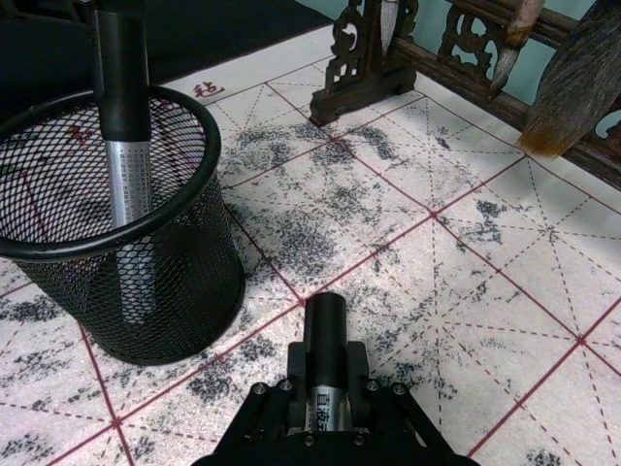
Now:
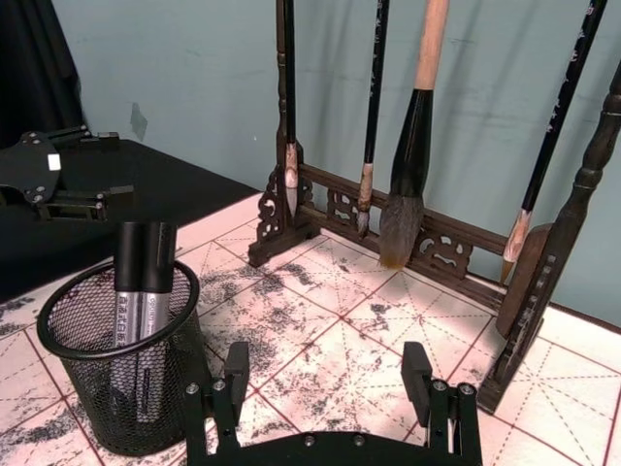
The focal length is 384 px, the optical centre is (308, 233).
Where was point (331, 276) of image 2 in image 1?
[423, 151]
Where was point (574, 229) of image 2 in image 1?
out of view
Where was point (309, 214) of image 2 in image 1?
[408, 52]
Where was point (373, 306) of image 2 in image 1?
[480, 204]
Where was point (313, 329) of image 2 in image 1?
[391, 226]
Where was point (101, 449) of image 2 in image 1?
[95, 346]
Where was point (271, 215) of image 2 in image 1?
[350, 48]
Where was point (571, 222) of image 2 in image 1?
out of view
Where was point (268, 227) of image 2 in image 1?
[343, 69]
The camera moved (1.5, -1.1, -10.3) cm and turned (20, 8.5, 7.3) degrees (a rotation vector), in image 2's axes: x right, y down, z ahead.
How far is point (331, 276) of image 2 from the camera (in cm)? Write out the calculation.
Match in image 1: (423, 151)
Lens distortion: small
Corrected for the turn = (423, 151) rotated by (-20, -8.5, -7.3) degrees = (359, 277)
Shift in x = 359 − 331 = 28 px
Pixels from centre = 359 − 308 = 51 px
Depth = (focal length × move right − pixels from centre × move ahead) / shift = (384 × 1.5 − 51 × (-10.3)) / 28 = (576 − (-525.3)) / 28 = 1101.3 / 28 = 39.3 cm
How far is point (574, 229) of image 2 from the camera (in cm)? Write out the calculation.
Match in image 1: out of view, so can't triangulate
Depth ≈ 21.8 cm
